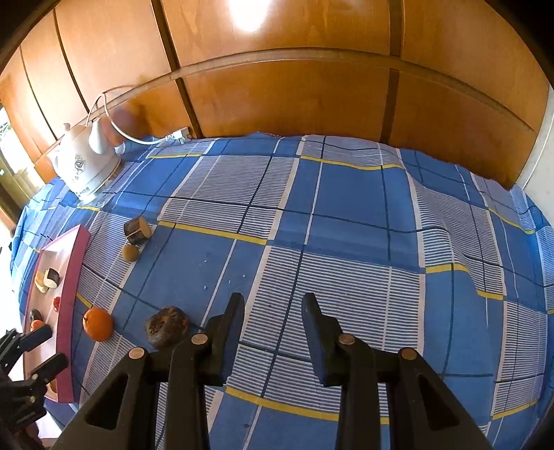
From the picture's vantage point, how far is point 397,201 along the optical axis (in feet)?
0.772

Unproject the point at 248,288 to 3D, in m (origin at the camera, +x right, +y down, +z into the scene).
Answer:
(-0.024, 0.047, 0.207)

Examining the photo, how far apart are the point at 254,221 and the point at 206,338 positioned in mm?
187

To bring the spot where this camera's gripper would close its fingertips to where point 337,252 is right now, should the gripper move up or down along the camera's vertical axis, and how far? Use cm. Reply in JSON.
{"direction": "up", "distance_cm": 2.5}

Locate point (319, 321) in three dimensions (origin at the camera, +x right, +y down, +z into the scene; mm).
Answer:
(22, 37, 94)

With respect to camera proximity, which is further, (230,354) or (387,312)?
(387,312)

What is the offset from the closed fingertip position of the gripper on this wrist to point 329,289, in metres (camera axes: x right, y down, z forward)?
(0.054, 0.010, 0.068)

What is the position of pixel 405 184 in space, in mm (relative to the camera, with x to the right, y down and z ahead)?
(176, -76, 236)

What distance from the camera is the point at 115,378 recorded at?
46mm

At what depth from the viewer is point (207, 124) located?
389mm

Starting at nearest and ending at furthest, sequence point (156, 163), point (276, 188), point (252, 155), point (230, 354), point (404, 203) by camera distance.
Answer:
point (230, 354) < point (404, 203) < point (276, 188) < point (252, 155) < point (156, 163)

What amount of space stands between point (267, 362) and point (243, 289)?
7.6 cm

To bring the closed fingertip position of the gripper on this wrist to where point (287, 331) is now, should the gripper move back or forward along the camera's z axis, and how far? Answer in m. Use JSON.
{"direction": "forward", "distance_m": 0.050}

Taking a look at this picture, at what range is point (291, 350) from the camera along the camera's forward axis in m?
0.168

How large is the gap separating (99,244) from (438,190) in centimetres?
54.5

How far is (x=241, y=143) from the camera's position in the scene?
1.147ft

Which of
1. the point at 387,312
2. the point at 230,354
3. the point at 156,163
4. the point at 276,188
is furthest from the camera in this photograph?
the point at 156,163

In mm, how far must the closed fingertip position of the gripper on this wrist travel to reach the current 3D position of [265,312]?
70

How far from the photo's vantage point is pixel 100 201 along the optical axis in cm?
33.5

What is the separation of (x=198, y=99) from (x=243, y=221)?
0.296 meters

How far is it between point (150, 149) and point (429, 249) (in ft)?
1.896

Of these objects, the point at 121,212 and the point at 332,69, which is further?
the point at 121,212

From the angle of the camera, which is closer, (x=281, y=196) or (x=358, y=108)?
(x=281, y=196)

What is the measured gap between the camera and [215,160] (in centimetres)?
33.6

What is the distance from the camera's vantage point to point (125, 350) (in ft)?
0.571

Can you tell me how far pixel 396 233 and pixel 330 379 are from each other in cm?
20.4

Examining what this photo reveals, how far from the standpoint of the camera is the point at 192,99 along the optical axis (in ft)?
1.116
